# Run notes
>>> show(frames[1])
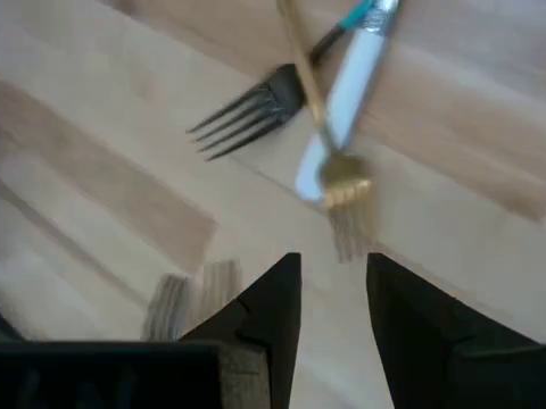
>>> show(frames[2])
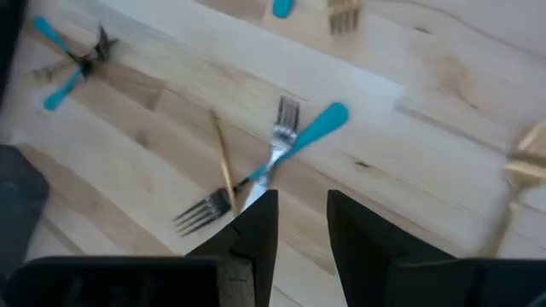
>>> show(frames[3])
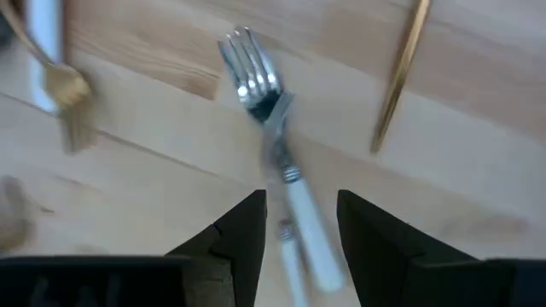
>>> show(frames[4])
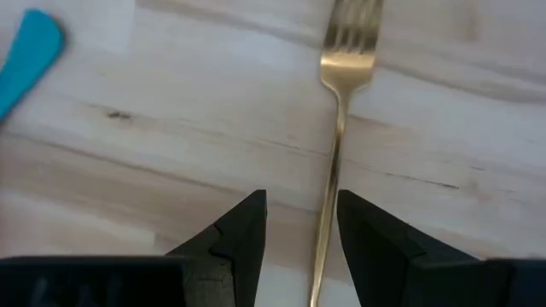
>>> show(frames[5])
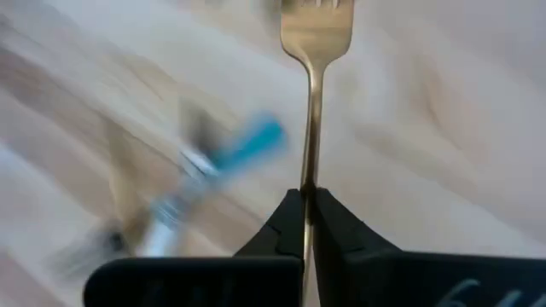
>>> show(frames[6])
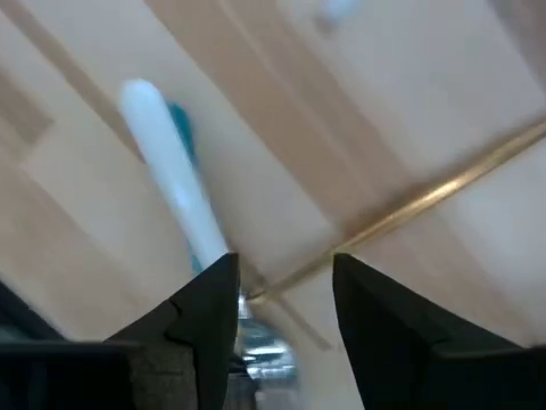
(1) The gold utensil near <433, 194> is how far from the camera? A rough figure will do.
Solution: roughly 15cm
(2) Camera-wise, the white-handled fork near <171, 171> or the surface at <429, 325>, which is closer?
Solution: the surface at <429, 325>
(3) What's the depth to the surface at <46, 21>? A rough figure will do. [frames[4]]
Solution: roughly 13cm
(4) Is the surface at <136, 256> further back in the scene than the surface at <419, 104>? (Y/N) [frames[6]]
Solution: Y
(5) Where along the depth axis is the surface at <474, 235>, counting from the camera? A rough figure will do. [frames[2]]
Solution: roughly 21cm
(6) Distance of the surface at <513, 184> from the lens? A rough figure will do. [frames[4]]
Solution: roughly 14cm
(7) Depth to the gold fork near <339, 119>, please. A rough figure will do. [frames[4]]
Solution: roughly 13cm
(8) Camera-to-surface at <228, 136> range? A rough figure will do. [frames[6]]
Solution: roughly 15cm
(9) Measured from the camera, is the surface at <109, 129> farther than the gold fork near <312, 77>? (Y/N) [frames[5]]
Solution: Y
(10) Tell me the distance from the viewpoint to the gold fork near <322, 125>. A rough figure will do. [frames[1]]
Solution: roughly 18cm
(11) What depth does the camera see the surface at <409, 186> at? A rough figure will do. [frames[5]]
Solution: roughly 16cm
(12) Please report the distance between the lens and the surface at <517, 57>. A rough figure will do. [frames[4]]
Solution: roughly 13cm
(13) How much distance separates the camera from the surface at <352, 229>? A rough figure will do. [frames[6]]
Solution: roughly 16cm
